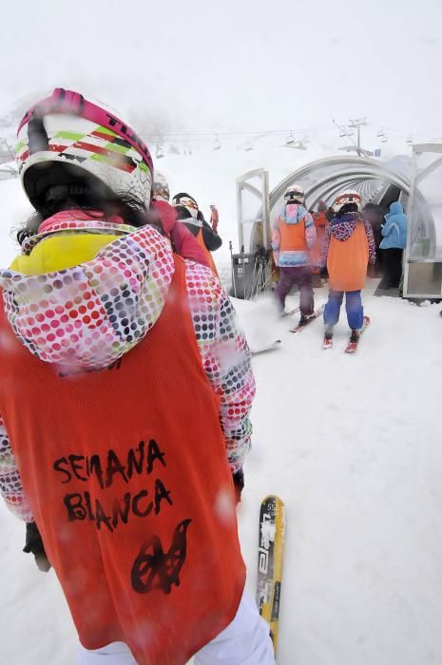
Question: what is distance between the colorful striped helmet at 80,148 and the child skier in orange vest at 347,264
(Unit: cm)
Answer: 268.3 centimeters

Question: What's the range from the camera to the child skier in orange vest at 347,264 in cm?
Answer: 315.2 centimeters

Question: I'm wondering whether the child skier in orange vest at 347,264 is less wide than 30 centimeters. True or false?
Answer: false

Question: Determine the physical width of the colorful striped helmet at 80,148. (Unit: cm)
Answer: 21.6 centimeters

